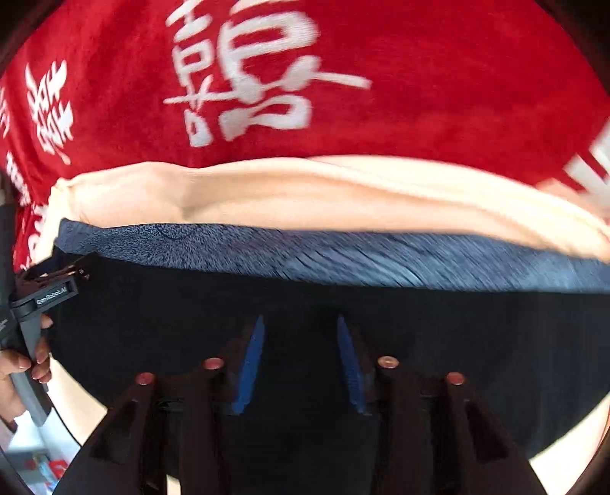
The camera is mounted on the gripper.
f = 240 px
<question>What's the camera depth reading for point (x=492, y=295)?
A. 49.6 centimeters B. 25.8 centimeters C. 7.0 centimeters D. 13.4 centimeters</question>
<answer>D</answer>
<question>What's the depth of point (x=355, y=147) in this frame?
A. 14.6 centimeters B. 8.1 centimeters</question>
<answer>A</answer>
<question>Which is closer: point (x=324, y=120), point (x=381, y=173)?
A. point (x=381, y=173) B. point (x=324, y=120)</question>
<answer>B</answer>
